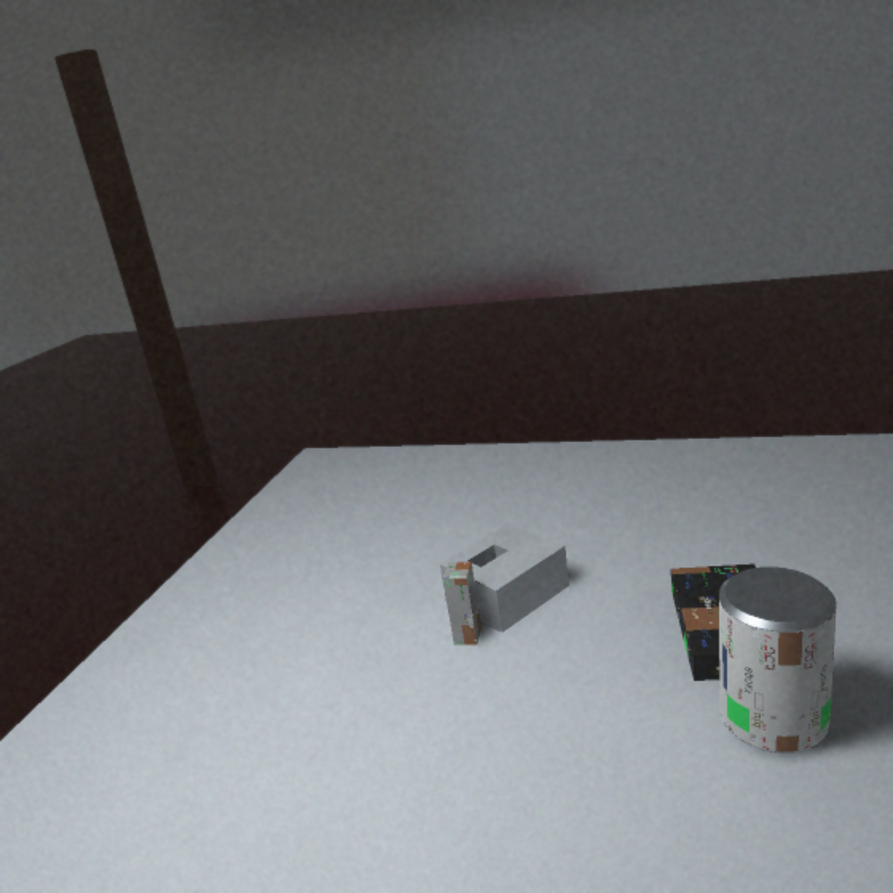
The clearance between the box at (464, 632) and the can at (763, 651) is 21 cm.
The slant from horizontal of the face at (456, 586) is 89°.
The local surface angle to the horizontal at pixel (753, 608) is 2°.
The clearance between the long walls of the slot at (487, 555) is 2 cm.
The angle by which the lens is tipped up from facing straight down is 68°.
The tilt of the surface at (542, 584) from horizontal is 90°.
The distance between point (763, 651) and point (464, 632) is 27 cm.
